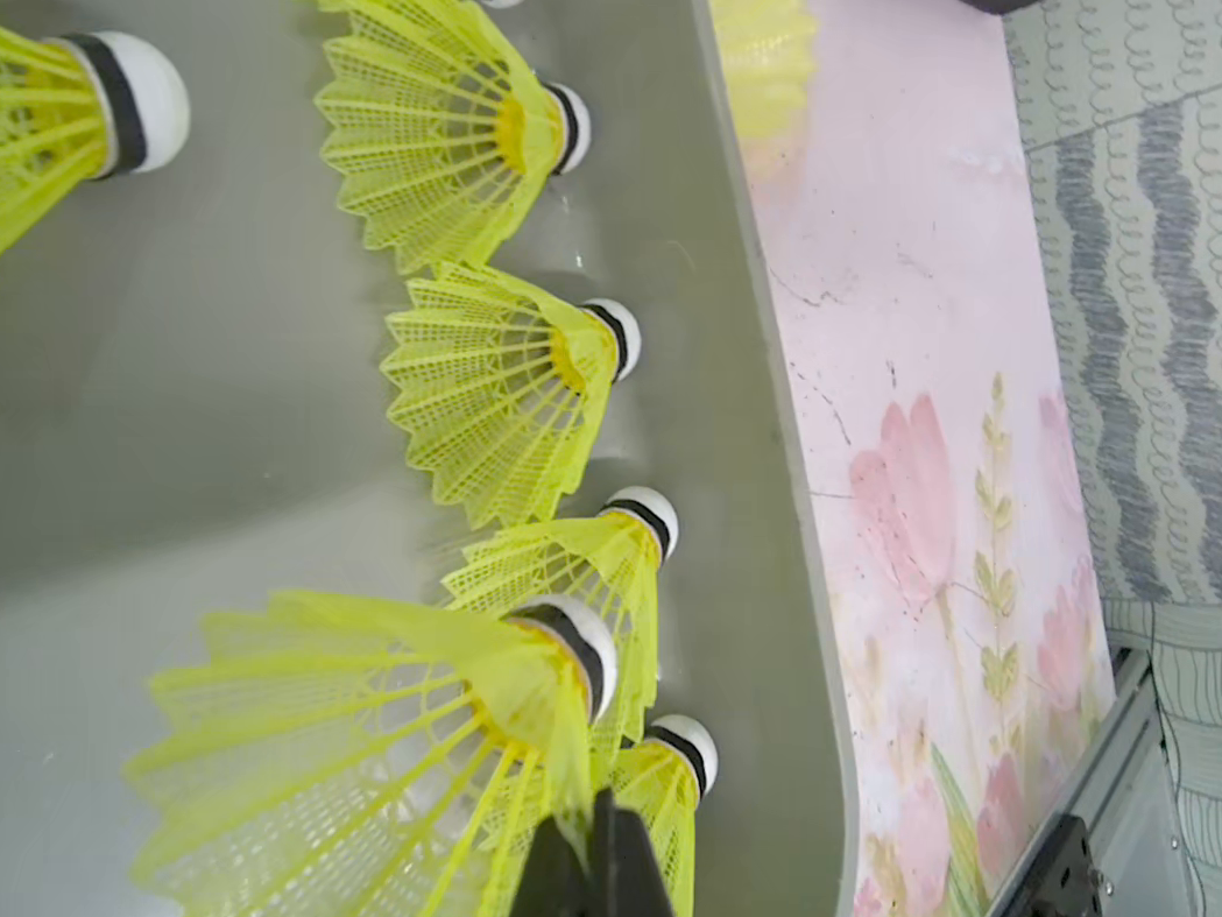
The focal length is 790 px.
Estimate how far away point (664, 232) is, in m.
0.24
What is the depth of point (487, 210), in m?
0.22
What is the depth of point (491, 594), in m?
0.21
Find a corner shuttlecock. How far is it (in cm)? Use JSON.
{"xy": [504, 365], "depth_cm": 23.0}
